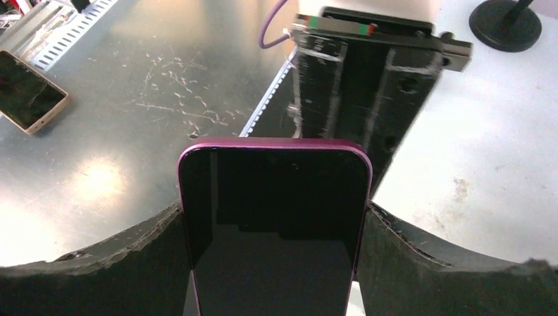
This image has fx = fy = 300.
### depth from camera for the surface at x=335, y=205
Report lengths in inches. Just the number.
4.5

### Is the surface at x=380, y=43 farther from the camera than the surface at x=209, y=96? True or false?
False

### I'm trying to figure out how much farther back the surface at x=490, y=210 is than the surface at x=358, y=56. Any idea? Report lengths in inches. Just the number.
10.4

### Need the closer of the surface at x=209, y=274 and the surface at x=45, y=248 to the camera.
surface at x=209, y=274

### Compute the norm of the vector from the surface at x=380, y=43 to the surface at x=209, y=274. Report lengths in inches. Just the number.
4.8

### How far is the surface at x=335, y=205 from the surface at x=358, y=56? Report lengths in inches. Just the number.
2.7

